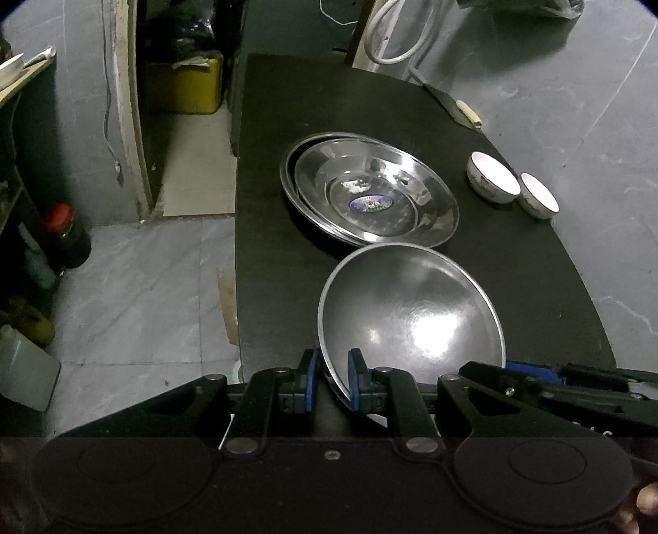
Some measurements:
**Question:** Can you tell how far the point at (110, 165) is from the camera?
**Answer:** Looks like 79.2 centimetres.

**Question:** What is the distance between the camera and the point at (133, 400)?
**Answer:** About 71.9 centimetres.

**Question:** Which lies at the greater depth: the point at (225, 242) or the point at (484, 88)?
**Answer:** I think the point at (225, 242).

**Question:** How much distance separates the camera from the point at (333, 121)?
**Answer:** The camera is 37.4 centimetres from the point at (333, 121).

